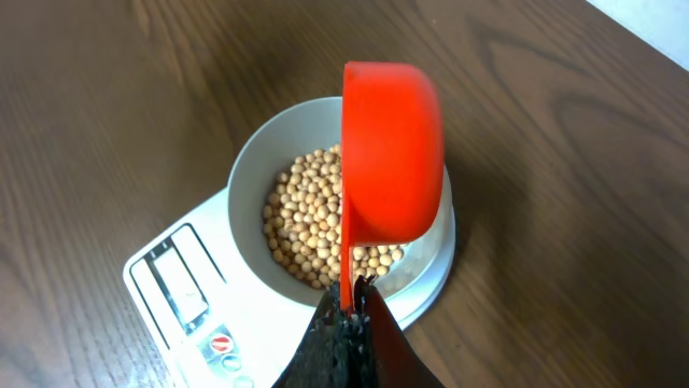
**From where this photo was taken, how far away is pixel (208, 18) in cm? Round it. Number only.**
35

**Depth of pixel (198, 181) from the viewer in cm? Round it. Number only.**
29

**distance from camera to pixel (306, 231) in cm? Round it. Number only.**
21

